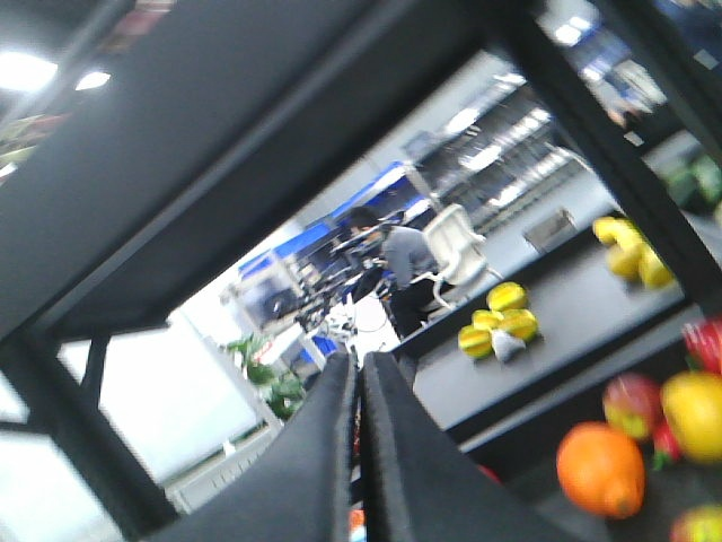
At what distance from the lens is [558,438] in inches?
32.29

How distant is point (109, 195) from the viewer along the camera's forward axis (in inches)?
20.43

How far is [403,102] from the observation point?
3.575 feet

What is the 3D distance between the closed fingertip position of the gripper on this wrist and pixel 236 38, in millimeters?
398

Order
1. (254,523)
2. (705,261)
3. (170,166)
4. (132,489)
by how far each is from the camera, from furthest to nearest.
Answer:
(132,489) > (705,261) > (170,166) > (254,523)

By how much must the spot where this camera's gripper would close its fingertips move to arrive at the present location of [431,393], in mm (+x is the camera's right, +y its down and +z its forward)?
(184, 320, 1262)

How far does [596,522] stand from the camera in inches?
26.10

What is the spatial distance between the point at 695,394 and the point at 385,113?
2.411 ft

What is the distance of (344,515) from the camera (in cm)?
6.3

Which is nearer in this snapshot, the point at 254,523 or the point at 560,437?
the point at 254,523

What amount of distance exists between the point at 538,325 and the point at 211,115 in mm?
1036

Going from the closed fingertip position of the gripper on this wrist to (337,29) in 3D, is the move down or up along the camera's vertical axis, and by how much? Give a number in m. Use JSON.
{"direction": "up", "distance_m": 0.208}

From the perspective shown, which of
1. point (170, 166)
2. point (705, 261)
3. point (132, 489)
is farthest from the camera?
point (132, 489)

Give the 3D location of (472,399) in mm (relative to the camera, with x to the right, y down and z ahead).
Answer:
(245, 314, 1194)

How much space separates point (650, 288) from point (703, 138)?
0.391 m

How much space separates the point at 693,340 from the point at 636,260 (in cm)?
45.8

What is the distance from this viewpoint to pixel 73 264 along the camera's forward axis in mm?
555

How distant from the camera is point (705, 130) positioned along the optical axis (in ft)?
2.460

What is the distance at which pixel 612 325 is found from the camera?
1065 mm

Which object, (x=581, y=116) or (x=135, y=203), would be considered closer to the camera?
(x=135, y=203)

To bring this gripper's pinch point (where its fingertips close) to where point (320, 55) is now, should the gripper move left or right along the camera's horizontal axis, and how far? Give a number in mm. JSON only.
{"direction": "left", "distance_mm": 30}

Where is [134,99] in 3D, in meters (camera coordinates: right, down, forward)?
(-0.189, -0.130, 0.481)

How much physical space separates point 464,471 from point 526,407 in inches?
36.05

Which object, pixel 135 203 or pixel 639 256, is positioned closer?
pixel 135 203

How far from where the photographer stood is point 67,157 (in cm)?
50.7

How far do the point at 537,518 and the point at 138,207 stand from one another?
514 mm

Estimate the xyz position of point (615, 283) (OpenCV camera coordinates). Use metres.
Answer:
(0.566, 0.070, 1.231)
